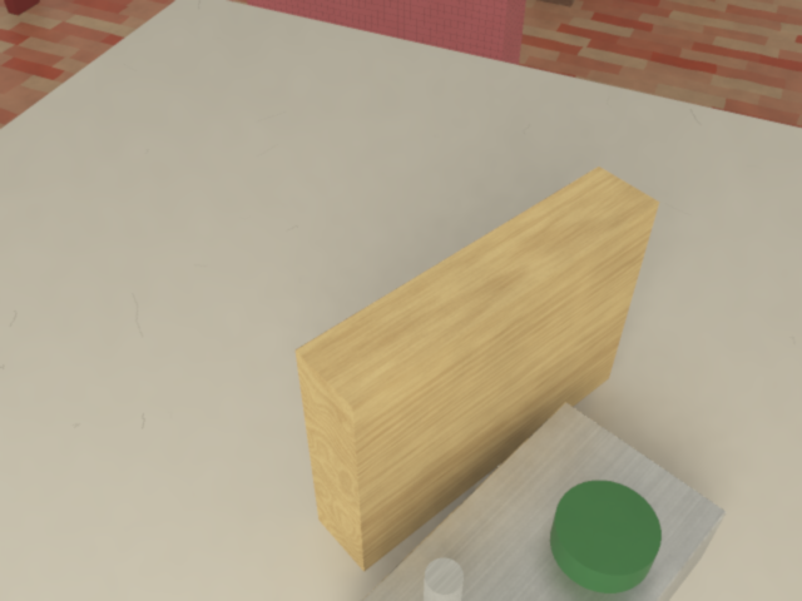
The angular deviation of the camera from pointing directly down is 44 deg.
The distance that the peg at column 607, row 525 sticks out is 1.1 cm.
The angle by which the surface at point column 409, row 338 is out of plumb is 90 deg.
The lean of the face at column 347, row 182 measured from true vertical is 90 deg.
